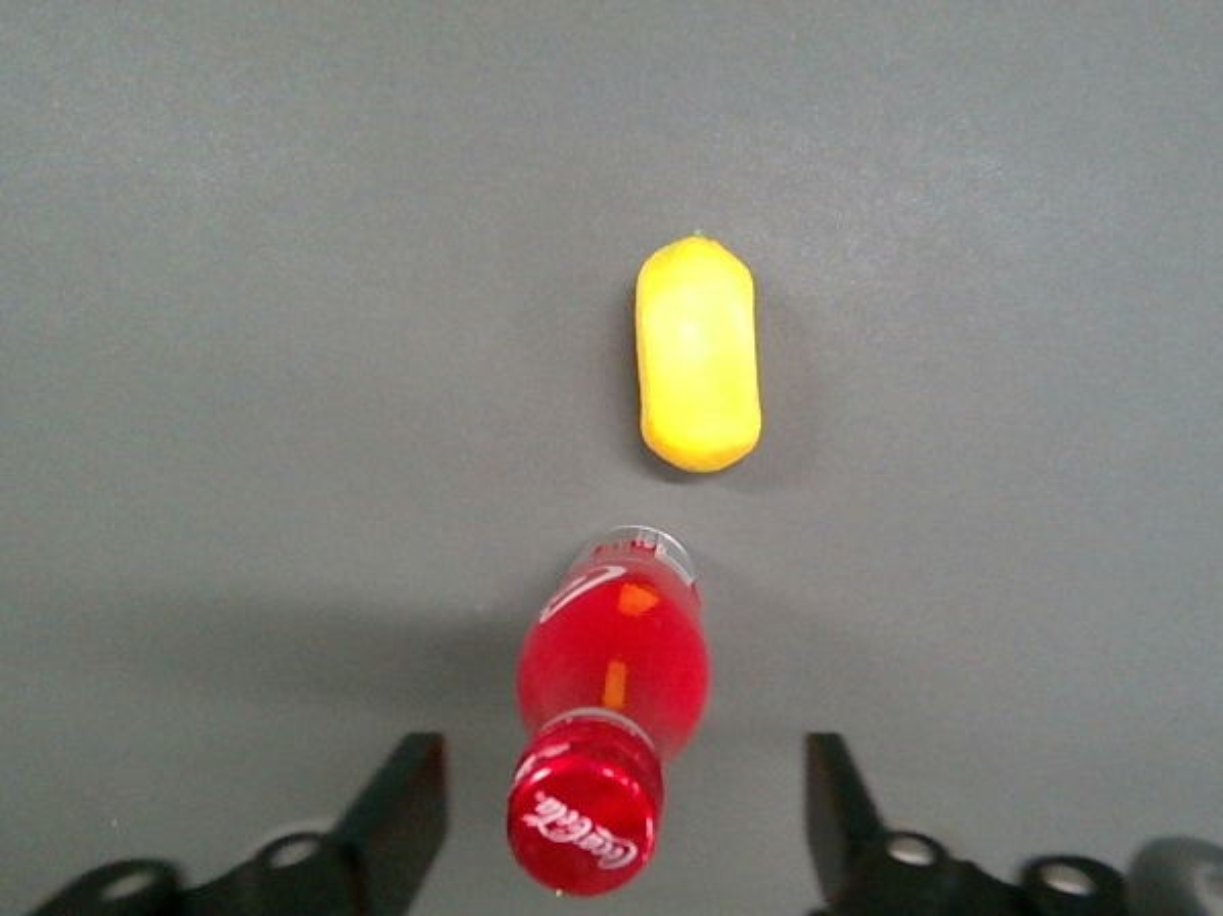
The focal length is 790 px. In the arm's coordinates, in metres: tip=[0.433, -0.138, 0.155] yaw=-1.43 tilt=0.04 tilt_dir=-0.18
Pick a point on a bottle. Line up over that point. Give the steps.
Bottle: at (616, 655)
Going straight down, the gripper lands at: (614, 762)
Offset right in the picture ≈ -0.001 m
Offset up in the picture ≈ 0.014 m
Picture right, in the arm's axes = (cos(yaw), sin(yaw)) = (cos(-1.43), sin(-1.43)) = (0.140, -0.990)
Picture up, in the arm's axes = (-sin(yaw), cos(yaw)) = (0.990, 0.140)
Move = offset right * picture right + offset up * picture up = -0.001 * (0.140, -0.990) + 0.014 * (0.990, 0.140) = (0.014, 0.003) m
Goal = tip + move = (0.433, -0.138) + (0.014, 0.003) = (0.447, -0.135) m
Length of the move = sqrt(0.014^2 + 0.003^2) = 0.014 m
Lined up already (within 0.02 m)? 0.014 < 0.02, so yes
